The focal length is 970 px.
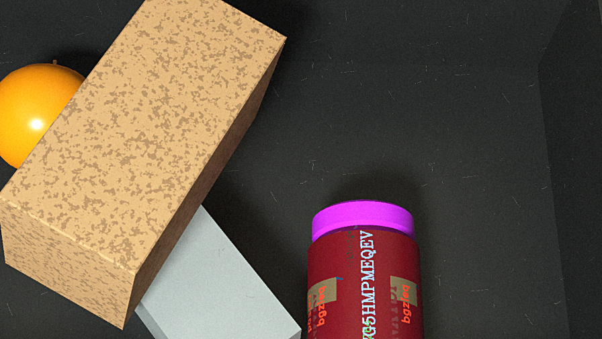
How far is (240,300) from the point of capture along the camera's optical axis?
0.51 m

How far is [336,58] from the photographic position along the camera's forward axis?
63.9 centimetres

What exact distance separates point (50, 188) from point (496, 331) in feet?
0.91

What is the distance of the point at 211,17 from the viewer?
18.96 inches

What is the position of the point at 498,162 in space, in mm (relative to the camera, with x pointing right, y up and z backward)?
(125, 4, -615)

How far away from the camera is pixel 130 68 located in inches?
18.08

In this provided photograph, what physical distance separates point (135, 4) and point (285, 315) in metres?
0.21

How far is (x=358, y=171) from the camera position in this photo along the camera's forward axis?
60.8 cm

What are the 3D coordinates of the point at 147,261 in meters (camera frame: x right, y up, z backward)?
(-0.069, -0.041, -0.435)

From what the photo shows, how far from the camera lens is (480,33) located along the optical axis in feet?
2.01

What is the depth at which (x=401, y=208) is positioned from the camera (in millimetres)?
539

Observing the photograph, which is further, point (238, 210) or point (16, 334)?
point (238, 210)

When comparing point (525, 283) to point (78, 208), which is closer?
point (78, 208)

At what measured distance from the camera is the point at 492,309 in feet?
1.87

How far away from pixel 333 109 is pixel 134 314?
0.18m

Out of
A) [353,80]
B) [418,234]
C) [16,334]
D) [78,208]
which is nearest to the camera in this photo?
[78,208]

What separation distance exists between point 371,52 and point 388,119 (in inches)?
1.80
